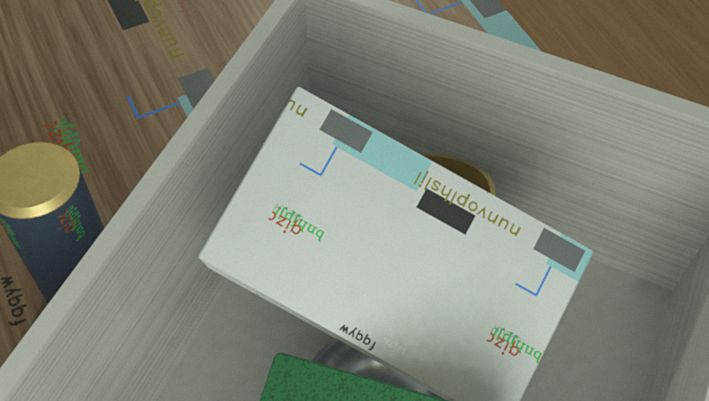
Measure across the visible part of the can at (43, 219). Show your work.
Physical size ~ 5.1 cm
Edges: (7, 235), (92, 199)
Apparent size = sqrt((92 - 7)**2 + (235 - 199)**2) = 92 px
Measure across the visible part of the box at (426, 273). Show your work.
Physical size ~ 16.4 cm
Edges: (247, 173), (548, 341)
Apparent size = sqrt((548 - 247)**2 + (341 - 173)**2) = 345 px
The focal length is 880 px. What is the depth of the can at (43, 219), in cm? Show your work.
Depth = focal length * physical size / apparent size = 880 * 5.1 / 92 = 48.8 cm
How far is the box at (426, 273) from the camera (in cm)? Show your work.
Depth = focal length * physical size / apparent size = 880 * 16.4 / 345 = 41.8 cm
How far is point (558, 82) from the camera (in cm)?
50.5
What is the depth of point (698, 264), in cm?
54.5
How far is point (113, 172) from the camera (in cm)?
66.3
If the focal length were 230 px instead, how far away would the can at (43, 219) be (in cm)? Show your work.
Depth = focal length * physical size / apparent size = 230 * 5.1 / 92 = 12.8 cm
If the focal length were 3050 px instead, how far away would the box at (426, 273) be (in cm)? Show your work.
Depth = focal length * physical size / apparent size = 3050 * 16.4 / 345 = 145.0 cm
